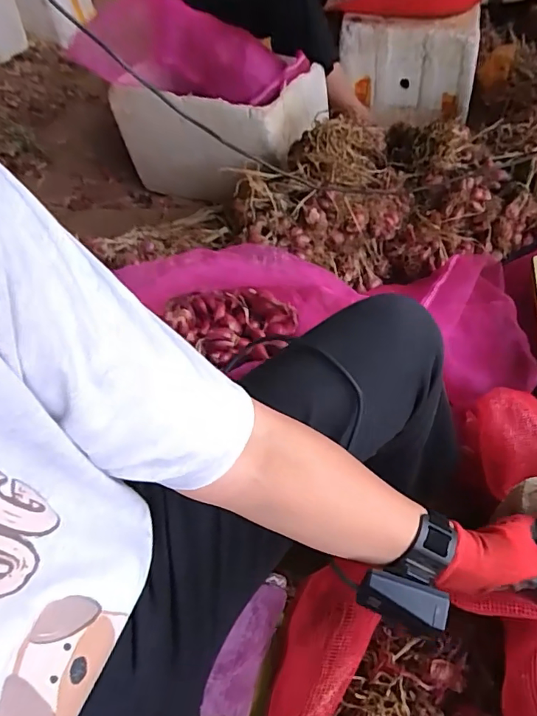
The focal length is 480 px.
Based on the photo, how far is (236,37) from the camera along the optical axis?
51.37 inches

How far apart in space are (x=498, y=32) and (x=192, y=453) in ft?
6.77

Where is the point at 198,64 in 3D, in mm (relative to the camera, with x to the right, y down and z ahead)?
(-143, -692, 1359)

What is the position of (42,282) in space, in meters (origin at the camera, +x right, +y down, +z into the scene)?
(-0.088, -0.027, 0.225)

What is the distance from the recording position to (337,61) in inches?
55.09

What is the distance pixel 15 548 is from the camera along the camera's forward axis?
226 mm

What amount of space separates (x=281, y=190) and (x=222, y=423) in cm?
85.4

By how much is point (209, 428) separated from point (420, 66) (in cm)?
144.3

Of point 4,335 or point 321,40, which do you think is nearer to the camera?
point 4,335

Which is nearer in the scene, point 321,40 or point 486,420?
point 486,420

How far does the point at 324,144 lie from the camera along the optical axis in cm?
107.8

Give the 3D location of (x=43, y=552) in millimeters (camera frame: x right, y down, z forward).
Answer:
(-103, 95, 237)

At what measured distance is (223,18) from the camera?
4.561ft

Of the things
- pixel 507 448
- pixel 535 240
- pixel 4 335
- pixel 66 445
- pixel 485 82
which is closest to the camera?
pixel 4 335

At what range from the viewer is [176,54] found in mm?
1380

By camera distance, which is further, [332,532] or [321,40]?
[321,40]

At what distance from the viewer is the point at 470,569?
351mm

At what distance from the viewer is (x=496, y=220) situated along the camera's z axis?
0.96 m

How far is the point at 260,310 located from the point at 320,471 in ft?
1.26

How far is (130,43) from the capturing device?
4.688ft

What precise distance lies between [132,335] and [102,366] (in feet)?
0.08

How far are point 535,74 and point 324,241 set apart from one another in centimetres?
100.1

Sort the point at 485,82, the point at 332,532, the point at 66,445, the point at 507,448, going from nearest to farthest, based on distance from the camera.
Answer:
the point at 66,445 < the point at 332,532 < the point at 507,448 < the point at 485,82
